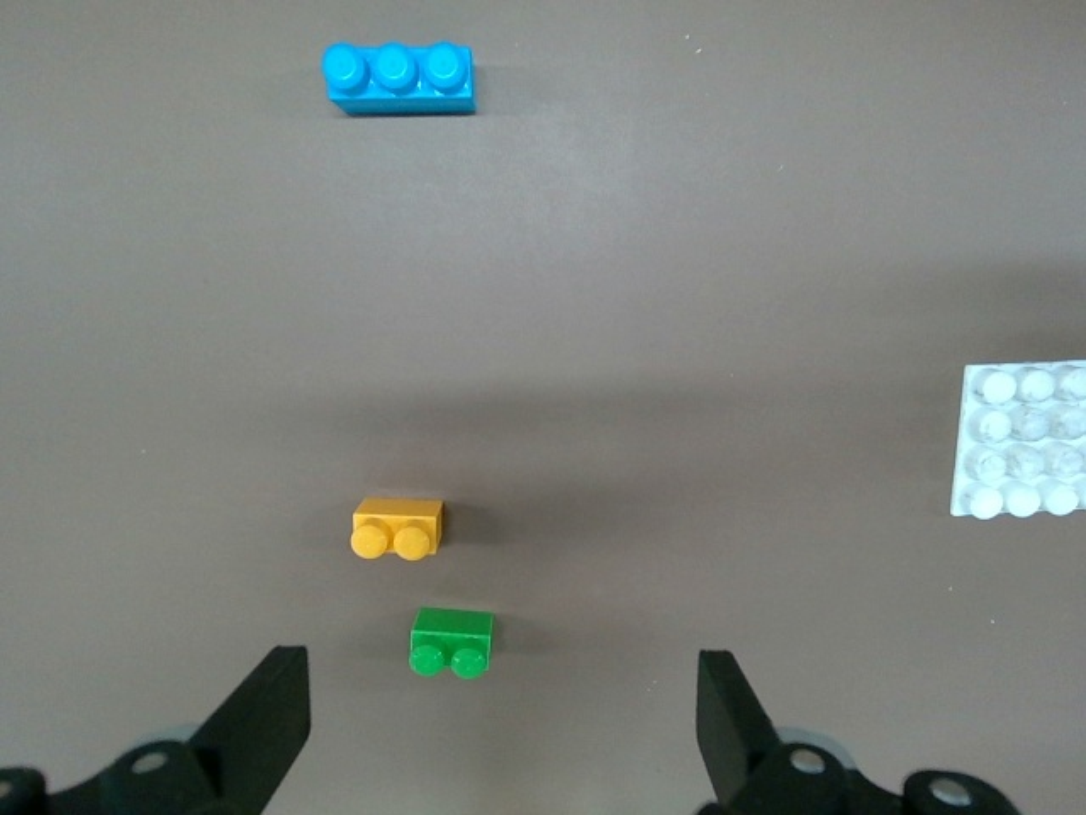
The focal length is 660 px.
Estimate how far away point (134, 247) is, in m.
0.480
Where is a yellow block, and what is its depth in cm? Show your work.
Location: (391, 525)
Endpoints: (354, 526), (440, 530)
Size in the image = √((440 − 354)² + (530 − 526)²) = 86 px
True size ≈ 6.4 cm
Depth = focal length × true size / size in the image = 660 × 6.4 / 86 = 49.1 cm
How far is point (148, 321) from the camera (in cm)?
49.2
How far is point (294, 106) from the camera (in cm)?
46.4
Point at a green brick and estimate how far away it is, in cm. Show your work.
Location: (450, 637)
Endpoints: (410, 640), (491, 646)
Size in the image = √((491 − 410)² + (646 − 640)²) = 81 px
True size ≈ 6.3 cm
Depth = focal length × true size / size in the image = 660 × 6.3 / 81 = 51.3 cm
